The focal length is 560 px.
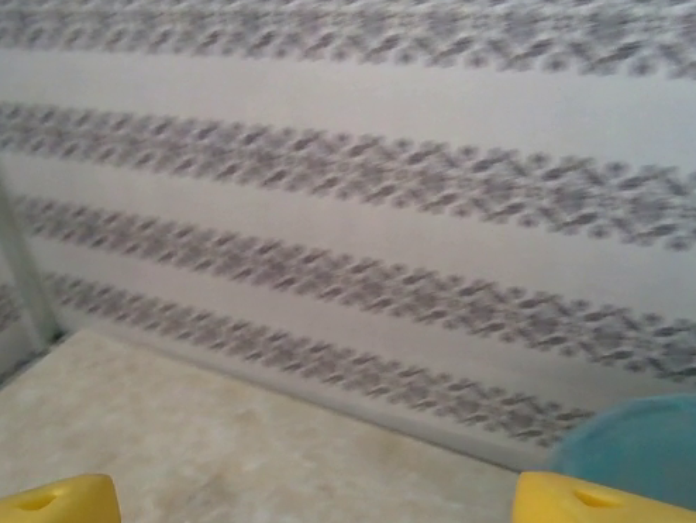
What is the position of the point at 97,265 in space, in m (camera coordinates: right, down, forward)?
(-0.366, 0.006, 0.789)

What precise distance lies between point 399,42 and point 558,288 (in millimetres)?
264

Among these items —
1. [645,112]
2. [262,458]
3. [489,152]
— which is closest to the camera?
[645,112]

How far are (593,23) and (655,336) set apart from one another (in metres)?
0.278

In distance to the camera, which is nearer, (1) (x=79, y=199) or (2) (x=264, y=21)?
(2) (x=264, y=21)

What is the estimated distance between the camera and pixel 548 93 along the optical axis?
453mm

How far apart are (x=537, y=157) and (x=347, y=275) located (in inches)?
9.31

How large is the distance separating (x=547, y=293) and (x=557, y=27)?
0.234 metres

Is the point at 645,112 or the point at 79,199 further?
the point at 79,199

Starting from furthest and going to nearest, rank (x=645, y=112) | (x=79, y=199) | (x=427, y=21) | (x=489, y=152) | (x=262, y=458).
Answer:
(x=79, y=199) > (x=262, y=458) > (x=489, y=152) > (x=427, y=21) > (x=645, y=112)

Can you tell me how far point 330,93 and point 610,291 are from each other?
1.023ft

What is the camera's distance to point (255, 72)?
0.541 metres

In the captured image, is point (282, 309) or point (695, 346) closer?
point (695, 346)

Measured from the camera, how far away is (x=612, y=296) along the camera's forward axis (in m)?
0.513

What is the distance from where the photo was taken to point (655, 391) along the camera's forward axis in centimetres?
54.2

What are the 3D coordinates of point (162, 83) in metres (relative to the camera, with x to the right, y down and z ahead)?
(-0.198, -0.189, 0.589)

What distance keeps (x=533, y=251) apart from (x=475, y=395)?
0.196 meters

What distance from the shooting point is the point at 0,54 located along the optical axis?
0.657 meters

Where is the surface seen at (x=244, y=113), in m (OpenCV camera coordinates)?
(-0.106, -0.151, 0.569)

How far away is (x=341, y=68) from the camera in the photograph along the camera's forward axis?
507 millimetres

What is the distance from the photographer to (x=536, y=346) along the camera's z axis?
1.870 feet

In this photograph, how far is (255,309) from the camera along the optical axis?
2.313ft

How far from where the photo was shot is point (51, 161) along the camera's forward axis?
2.354 ft
